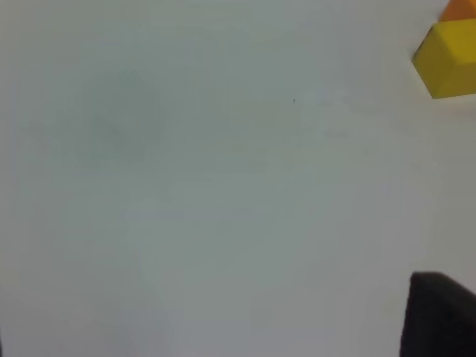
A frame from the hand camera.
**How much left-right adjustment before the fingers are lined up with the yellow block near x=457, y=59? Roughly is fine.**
18 centimeters right, more or less.

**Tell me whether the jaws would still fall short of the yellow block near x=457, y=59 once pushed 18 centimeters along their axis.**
yes

